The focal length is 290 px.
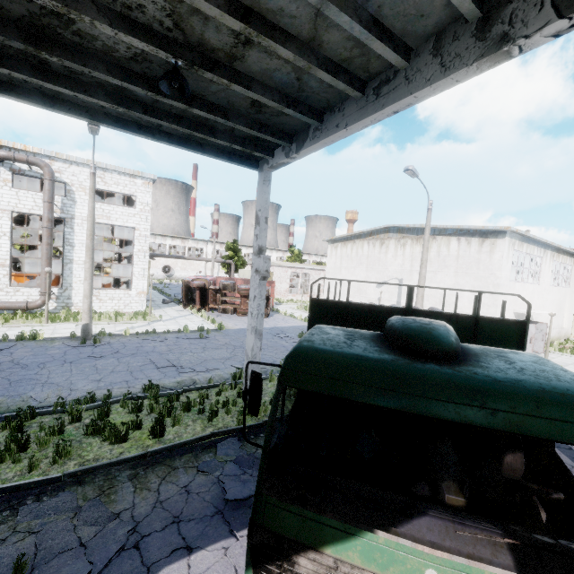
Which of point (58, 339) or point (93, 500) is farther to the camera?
point (58, 339)

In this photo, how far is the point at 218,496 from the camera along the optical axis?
18.2 ft

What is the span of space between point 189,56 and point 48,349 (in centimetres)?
1397

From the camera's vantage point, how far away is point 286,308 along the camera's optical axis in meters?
33.9

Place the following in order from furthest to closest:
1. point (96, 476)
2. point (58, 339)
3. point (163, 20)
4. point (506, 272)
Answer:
point (506, 272) > point (58, 339) > point (96, 476) > point (163, 20)

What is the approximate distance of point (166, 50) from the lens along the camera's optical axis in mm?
4883

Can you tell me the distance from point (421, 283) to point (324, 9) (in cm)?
1461

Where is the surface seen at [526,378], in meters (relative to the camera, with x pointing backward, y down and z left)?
(-2.53, 0.80, -2.11)

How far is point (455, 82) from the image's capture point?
4500 millimetres

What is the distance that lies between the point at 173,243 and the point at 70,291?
145ft

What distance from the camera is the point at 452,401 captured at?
2400 mm

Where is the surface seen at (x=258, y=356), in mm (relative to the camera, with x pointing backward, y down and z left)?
(-9492, 2299, 934)

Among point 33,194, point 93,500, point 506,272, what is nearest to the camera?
point 93,500

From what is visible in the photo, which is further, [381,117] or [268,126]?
[268,126]

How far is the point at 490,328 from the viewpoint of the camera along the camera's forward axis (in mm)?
4379

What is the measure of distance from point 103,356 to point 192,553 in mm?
10593

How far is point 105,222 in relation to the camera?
22188 millimetres

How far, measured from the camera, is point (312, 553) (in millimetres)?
2312

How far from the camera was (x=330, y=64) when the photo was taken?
5.23 metres

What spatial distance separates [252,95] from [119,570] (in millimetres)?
8353

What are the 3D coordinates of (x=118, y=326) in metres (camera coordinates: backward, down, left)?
(-18.19, 2.53, 10.66)

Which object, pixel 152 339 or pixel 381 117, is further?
pixel 152 339

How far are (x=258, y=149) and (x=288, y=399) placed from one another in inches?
320
